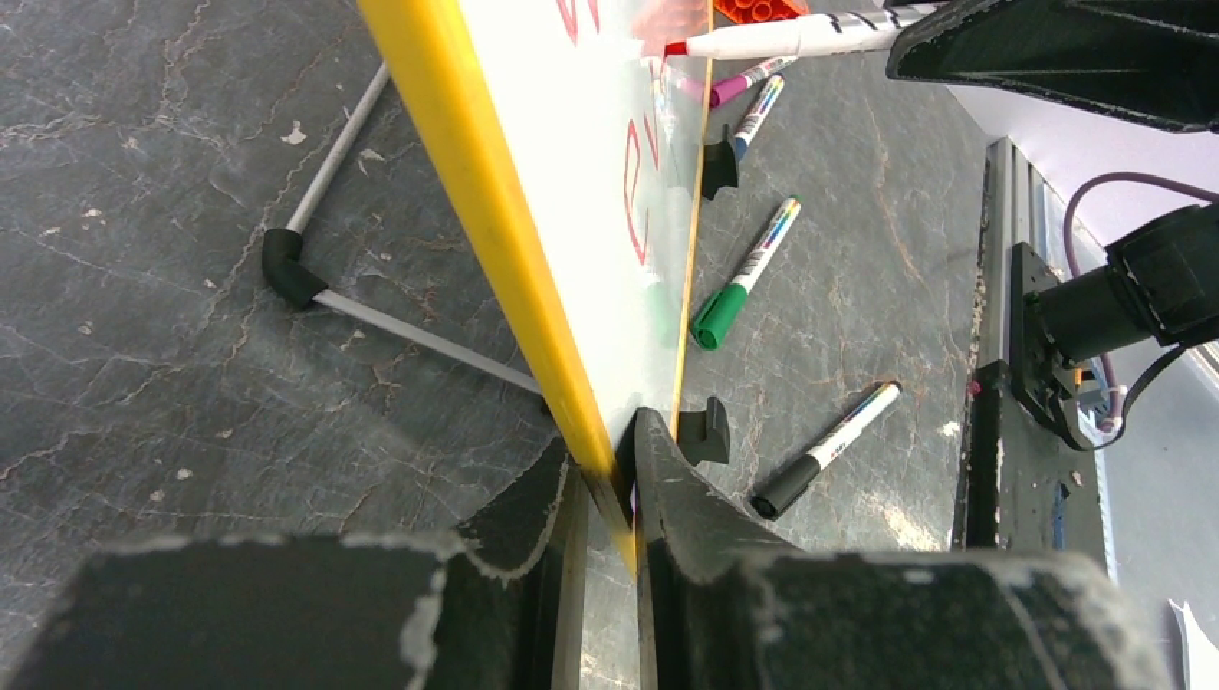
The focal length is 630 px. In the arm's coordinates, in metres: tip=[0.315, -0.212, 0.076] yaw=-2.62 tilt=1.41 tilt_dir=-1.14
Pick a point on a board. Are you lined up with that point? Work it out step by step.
Board: at (561, 118)
Spot straight below the gripper: (506, 494)
Error right in the picture ≈ -0.049 m, ignoring height (the point only appears right of the landing spot because of the viewpoint)
Error up in the picture ≈ 0.004 m
Picture right, in the arm's axes = (cos(yaw), sin(yaw)) = (cos(-2.62), sin(-2.62)) = (-0.867, -0.498)
Picture up, in the arm's axes = (-sin(yaw), cos(yaw)) = (0.498, -0.867)
Move = error right × picture right + error up × picture up = -0.049 × (-0.867, -0.498) + 0.004 × (0.498, -0.867) = (0.044, 0.021) m
Target = tip + move = (0.315, -0.212) + (0.044, 0.021) = (0.359, -0.191) m
Distance to move = √(0.044² + 0.021²) = 0.049 m
Lined up (within 0.02 m)? 0.049 ≥ 0.02, so no
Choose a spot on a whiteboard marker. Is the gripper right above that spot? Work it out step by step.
Whiteboard marker: at (785, 488)
Spot straight below the gripper: (506, 494)
Error right in the picture ≈ 0.121 m
Error up in the picture ≈ 0.018 m
Picture right, in the arm's axes = (cos(yaw), sin(yaw)) = (cos(-2.62), sin(-2.62)) = (-0.867, -0.498)
Picture up, in the arm's axes = (-sin(yaw), cos(yaw)) = (0.498, -0.867)
Move = error right × picture right + error up × picture up = 0.121 × (-0.867, -0.498) + 0.018 × (0.498, -0.867) = (-0.096, -0.076) m
Target = tip + move = (0.315, -0.212) + (-0.096, -0.076) = (0.219, -0.288) m
Distance to move = √((-0.096)² + (-0.076)²) = 0.122 m
Lined up (within 0.02 m)? 0.122 ≥ 0.02, so no
